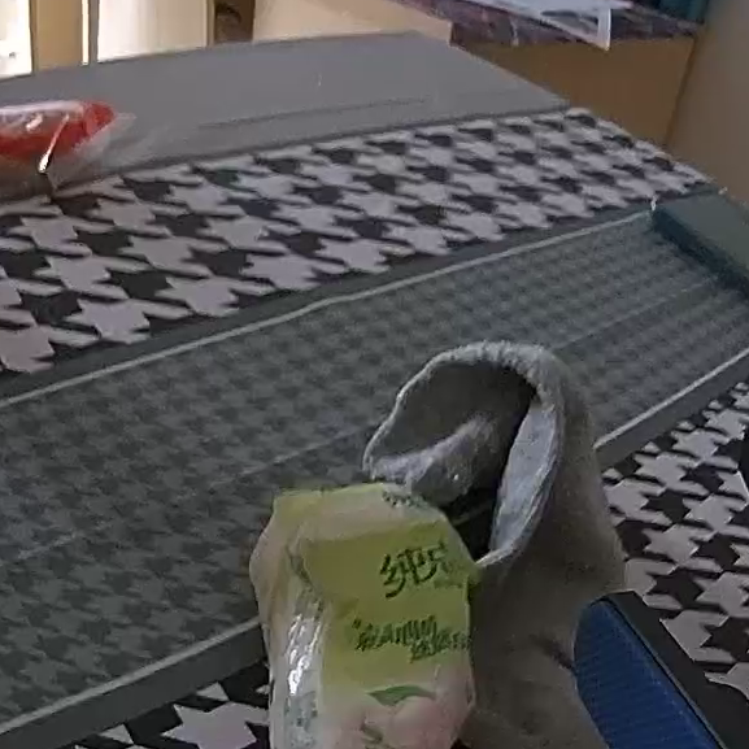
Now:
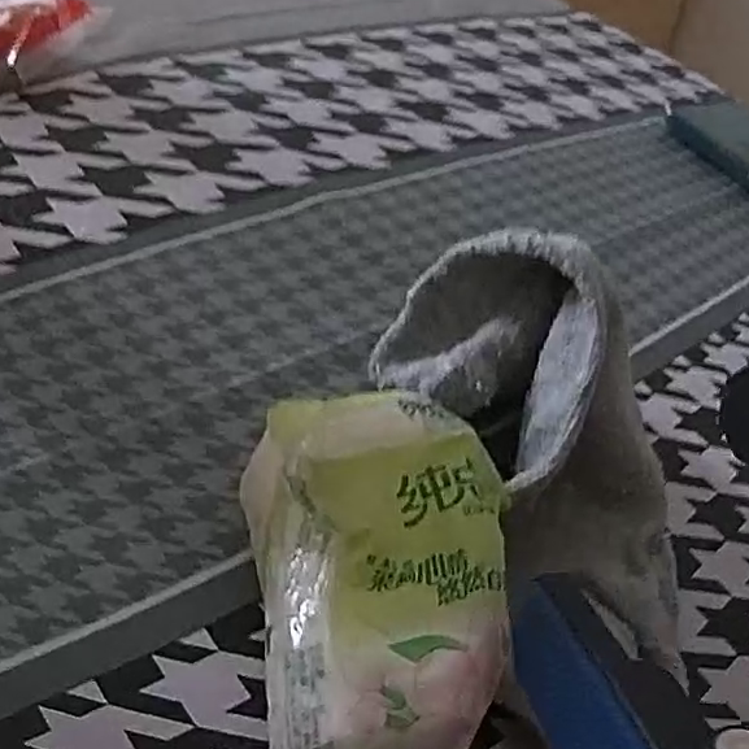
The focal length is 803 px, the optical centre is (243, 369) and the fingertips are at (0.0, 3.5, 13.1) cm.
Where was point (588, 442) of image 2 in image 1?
[551, 525]
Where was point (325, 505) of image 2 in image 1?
[319, 579]
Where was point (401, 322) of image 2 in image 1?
[392, 421]
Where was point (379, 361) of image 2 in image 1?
[373, 454]
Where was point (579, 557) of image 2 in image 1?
[545, 622]
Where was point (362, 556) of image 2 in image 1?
[350, 621]
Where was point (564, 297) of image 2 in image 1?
[531, 401]
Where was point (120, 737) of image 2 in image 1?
out of view
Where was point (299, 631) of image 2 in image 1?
[296, 681]
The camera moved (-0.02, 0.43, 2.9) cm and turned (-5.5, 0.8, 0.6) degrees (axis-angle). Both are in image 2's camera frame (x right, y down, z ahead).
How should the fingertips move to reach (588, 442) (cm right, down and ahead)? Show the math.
Match in image 1: (551, 525)
Lens distortion: significant, but it mostly cancels in the depth
Without the rotation = (551, 525) rotated by (5.5, -0.8, -0.6) degrees = (535, 443)
Disparity in x = 535 - 588 = -53 px
Pixels from centre = 535 - 243 = 292 px
Depth = (focal length · move right - pixels from centre · move ahead) / disparity = (803 · (-0.02) - 292 · 2.9) / (-53) = (-16.06 - 846.8) / (-53) = -862.86 / (-53) = 16.3 cm
Right of the camera ≈ 7.5 cm
Down from the camera ≈ 1.6 cm
Offset = (right, down, depth) - fingertips = (7.5, 1.6, 16.3) - (0.0, 3.5, 13.1) = (7.5, -1.9, 3.2) cm
Would closing now pinch that exact spot? no
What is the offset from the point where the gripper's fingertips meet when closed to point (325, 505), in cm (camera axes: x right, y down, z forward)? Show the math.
Match in image 1: (319, 579)
Lens distortion: too large to triangulate
Depth by eye ≈ 13.3 cm
Right of the camera = (x - centre x) · depth / focal length = (325 - 243) · 13.3 / 803 = 1.4 cm
Down from the camera = (y - centre y) · depth / focal length = (505 - 369) · 13.3 / 803 = 2.3 cm
Offset = (right, down, depth) - fingertips = (1.4, 2.3, 13.3) - (0.0, 3.5, 13.1) = (1.4, -1.2, 0.2) cm
Would closing now pinch that exact spot? maybe
